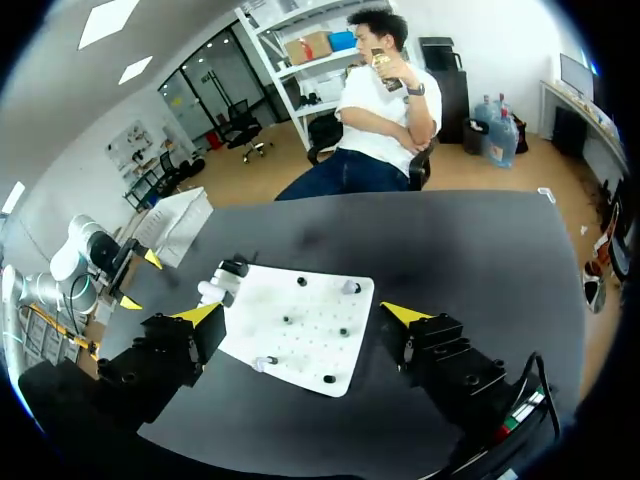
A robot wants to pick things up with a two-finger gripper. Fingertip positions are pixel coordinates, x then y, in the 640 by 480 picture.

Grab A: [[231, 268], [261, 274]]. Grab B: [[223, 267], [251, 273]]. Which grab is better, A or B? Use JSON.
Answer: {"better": "B", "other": "finger_hits_object"}

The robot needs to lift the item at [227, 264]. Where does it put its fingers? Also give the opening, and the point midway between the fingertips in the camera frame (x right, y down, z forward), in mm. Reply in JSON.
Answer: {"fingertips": [[231, 279], [241, 260]], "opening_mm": 41, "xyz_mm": [-130, 67, 368]}

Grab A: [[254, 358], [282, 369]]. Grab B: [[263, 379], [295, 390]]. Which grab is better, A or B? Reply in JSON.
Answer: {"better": "A", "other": "slips"}

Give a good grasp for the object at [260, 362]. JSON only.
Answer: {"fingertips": [[260, 374], [275, 353]]}

